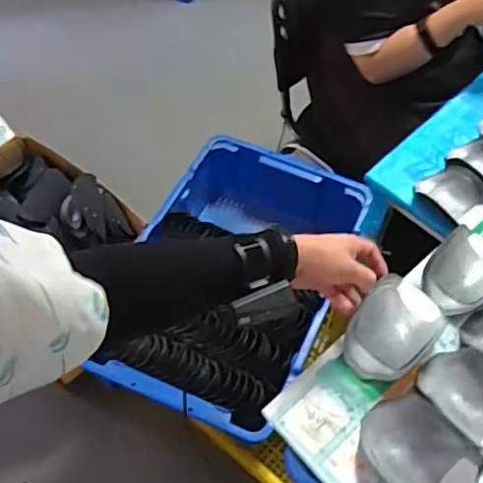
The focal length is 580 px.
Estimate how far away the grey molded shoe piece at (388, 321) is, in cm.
73.6
